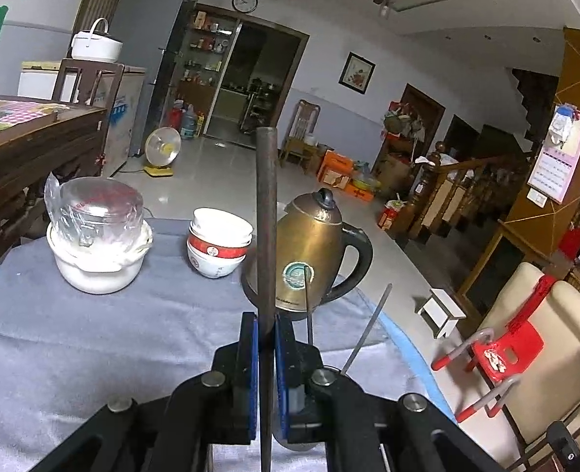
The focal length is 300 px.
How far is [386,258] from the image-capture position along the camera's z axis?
2708mm

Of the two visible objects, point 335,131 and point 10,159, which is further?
point 335,131

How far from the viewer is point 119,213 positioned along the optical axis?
36.7cm

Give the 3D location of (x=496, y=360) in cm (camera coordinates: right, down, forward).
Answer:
(117.3, 67.0, 126.5)

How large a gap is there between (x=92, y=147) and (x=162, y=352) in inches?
26.40

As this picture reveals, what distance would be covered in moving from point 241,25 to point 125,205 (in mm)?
4576

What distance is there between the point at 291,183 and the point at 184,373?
3390 millimetres

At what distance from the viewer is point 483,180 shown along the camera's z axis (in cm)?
304.1

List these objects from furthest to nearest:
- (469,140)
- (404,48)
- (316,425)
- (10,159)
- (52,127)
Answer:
(469,140) → (404,48) → (52,127) → (10,159) → (316,425)

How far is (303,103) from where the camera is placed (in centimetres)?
428.8

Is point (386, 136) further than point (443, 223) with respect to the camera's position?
Yes

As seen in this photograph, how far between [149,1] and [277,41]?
8.478ft

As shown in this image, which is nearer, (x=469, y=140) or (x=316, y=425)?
(x=316, y=425)

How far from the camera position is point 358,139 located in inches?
187.42

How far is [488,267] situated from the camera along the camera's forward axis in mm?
2041

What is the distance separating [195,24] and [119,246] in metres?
4.544

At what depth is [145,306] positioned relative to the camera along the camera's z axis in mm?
432

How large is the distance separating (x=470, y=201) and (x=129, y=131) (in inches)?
146.14

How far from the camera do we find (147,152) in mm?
2246

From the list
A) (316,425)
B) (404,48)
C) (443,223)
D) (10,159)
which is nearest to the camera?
(316,425)

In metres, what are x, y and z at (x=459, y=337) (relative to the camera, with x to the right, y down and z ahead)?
(1.317, 0.752, 1.929)

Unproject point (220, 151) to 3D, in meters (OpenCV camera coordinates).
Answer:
(-0.937, -1.159, 3.882)

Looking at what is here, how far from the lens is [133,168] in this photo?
2.377m
